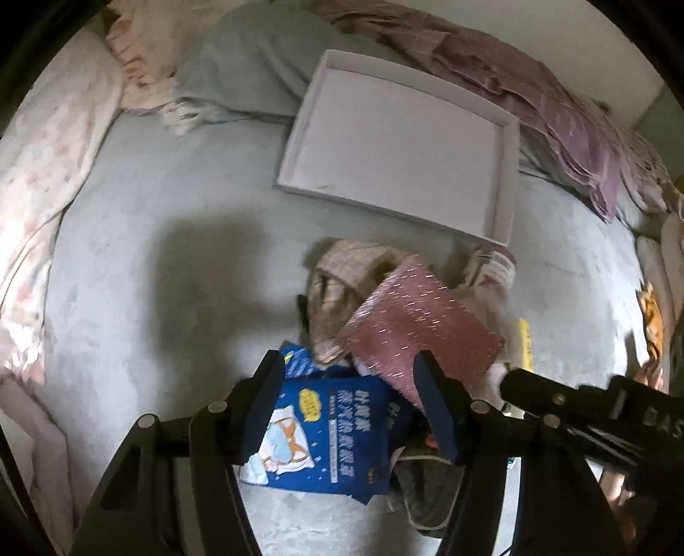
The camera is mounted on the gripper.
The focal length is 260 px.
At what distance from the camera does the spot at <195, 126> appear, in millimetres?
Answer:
About 290 millimetres from the camera.
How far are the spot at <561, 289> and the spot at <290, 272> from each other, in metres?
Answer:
Just about 0.370 metres.
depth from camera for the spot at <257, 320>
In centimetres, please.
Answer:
Estimated at 22.3 centimetres.
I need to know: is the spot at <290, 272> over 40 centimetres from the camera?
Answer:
No
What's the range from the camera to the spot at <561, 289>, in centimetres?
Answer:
The depth is 28.9 centimetres.
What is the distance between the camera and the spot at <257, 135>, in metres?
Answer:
Around 0.299 metres.
